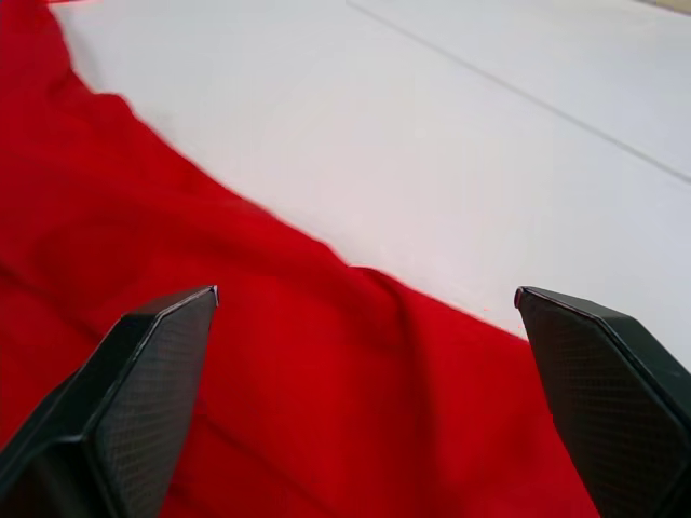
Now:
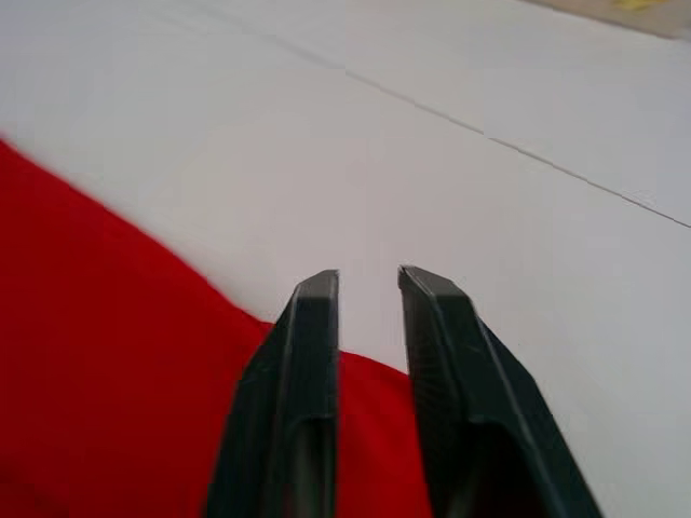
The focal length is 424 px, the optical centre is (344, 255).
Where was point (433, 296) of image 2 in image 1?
on the gripper
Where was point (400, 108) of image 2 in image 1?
[584, 93]
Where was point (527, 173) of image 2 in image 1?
out of view
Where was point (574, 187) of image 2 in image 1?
out of view
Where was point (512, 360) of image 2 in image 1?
on the gripper
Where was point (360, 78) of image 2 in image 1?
[543, 56]
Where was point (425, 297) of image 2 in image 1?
on the gripper
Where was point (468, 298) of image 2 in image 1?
on the gripper
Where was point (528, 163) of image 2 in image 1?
out of view
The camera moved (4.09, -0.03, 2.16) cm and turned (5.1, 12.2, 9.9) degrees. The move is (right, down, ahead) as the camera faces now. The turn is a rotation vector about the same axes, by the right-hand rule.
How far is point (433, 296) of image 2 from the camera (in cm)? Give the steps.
Same point in image 1: it moves with the camera, so can't triangulate
Depth by eye ≈ 7.3 cm
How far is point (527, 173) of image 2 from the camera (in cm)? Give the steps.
Same point in image 1: out of view, so can't triangulate
Depth by eye ≈ 26.0 cm
